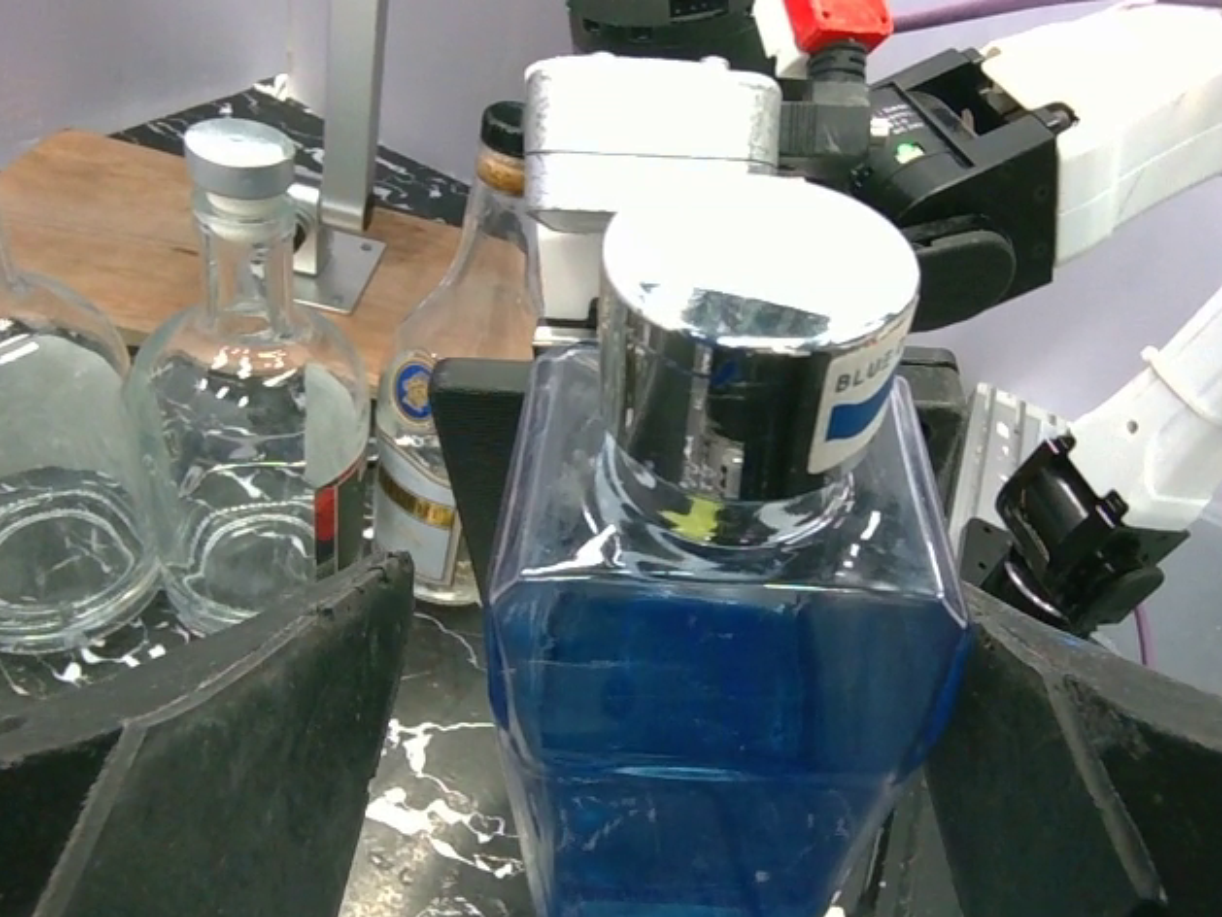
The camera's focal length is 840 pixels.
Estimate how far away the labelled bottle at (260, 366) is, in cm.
31.8
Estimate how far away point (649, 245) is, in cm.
8.5
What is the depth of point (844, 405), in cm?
8.4
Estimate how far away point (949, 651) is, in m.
0.10
